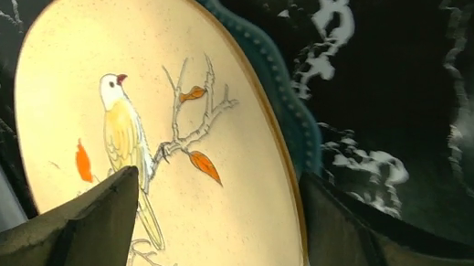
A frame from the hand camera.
Along the tool axis, the teal plate @ <293, 114> sits beyond the tool tip by 2 centimeters.
The cream plate @ <171, 146> lies roughly 4 centimeters from the fingertips.
Relative to the jaws, the side-to-side position of the teal plate @ <293, 114> is 3 centimeters to the right.
